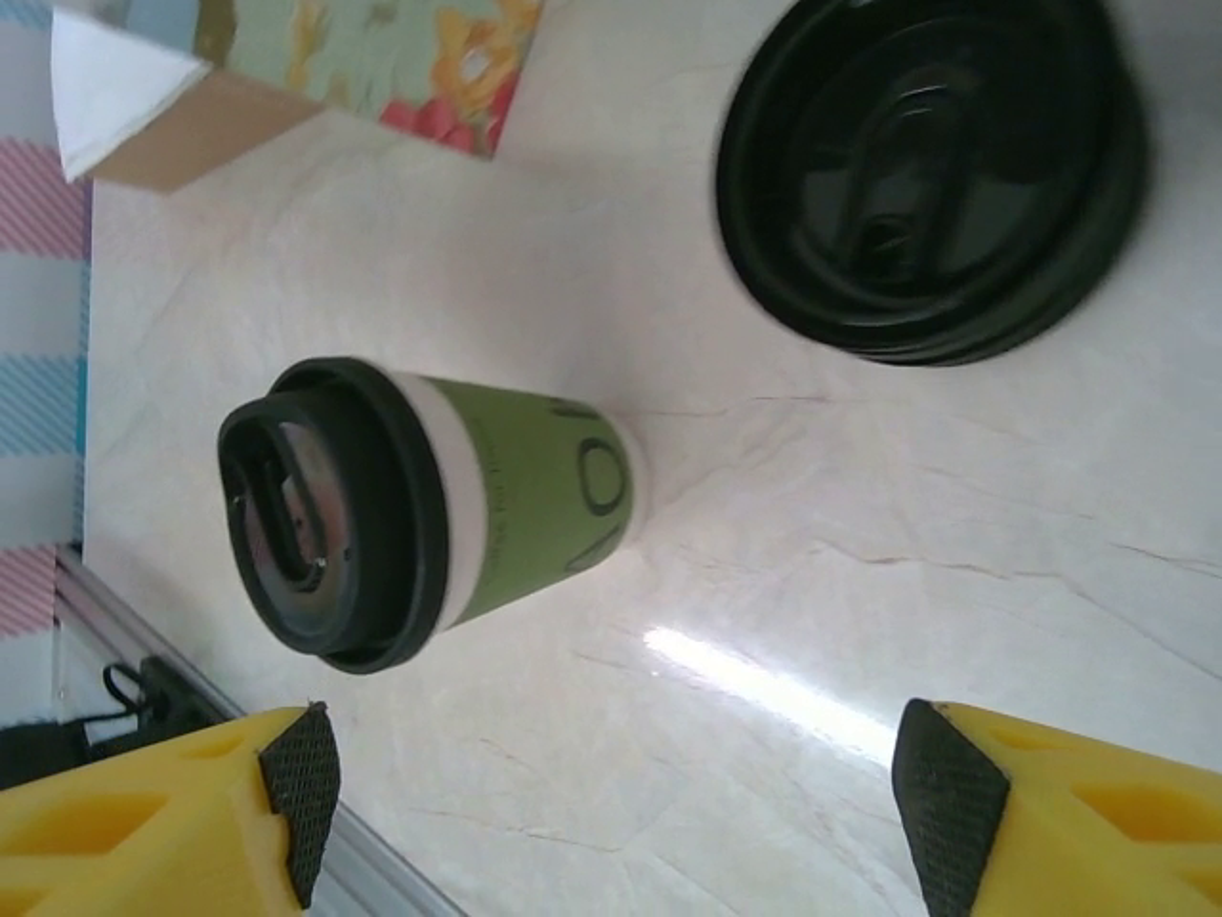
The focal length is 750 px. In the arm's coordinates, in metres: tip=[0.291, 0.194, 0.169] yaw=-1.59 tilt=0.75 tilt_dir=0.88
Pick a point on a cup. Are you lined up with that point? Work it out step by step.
Cup: at (430, 516)
Going straight down, the gripper lands at: (929, 565)
Gap right in the image ≈ -0.090 m
Gap up in the image ≈ 0.020 m
Image right, in the arm's axes = (cos(yaw), sin(yaw)) = (cos(-1.59), sin(-1.59)) = (-0.019, -1.000)
Image up, in the arm's axes = (-sin(yaw), cos(yaw)) = (1.000, -0.019)
Move = gap right × image right + gap up × image up = -0.090 × (-0.019, -1.000) + 0.020 × (1.000, -0.019) = (0.022, 0.090) m
Goal = tip + move = (0.291, 0.194) + (0.022, 0.090) = (0.313, 0.284) m
Distance to move = √(0.022² + 0.090²) = 0.093 m
Lined up (within 0.02 m)? 0.093 ≥ 0.02, so no
